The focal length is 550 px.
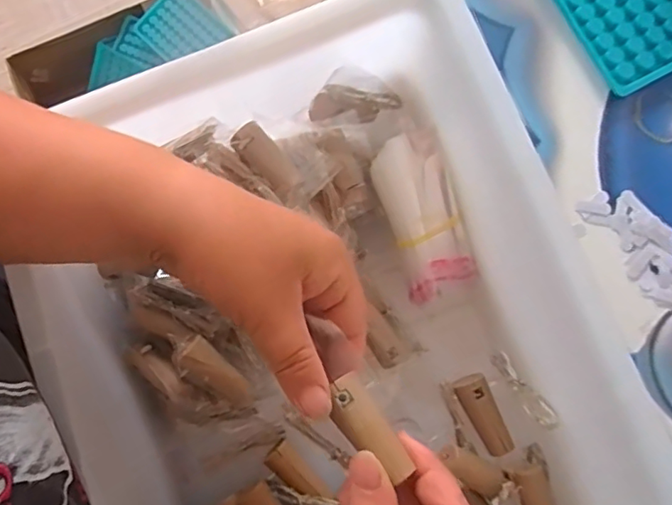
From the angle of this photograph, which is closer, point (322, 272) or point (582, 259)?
point (322, 272)

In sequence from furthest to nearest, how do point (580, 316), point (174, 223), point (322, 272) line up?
point (580, 316) > point (322, 272) > point (174, 223)

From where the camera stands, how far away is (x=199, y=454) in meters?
0.371

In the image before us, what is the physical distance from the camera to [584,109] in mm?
383

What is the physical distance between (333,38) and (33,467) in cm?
26.7

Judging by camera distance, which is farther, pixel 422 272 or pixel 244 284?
pixel 422 272

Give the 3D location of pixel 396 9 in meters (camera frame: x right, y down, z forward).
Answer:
(0.031, -0.137, 0.318)

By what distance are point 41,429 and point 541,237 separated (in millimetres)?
306

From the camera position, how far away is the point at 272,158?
330 mm

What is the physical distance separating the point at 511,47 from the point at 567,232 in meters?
0.126

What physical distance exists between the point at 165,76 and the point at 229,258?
0.448 feet

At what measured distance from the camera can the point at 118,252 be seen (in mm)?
242

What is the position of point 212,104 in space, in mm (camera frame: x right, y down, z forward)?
(-76, -90, 323)

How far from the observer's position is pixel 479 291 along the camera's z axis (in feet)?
1.246

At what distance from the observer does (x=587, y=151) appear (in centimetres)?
37.9

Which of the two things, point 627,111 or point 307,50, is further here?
point 627,111

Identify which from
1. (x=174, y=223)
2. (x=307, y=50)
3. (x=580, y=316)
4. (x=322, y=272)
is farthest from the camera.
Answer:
(x=580, y=316)

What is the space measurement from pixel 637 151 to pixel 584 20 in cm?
9.3

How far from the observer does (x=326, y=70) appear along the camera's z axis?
0.338 meters

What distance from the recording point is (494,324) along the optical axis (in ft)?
1.259

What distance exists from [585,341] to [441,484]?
16.8cm

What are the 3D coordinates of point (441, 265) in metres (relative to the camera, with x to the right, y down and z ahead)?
(0.068, 0.009, 0.387)

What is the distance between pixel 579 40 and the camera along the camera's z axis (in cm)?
38.9
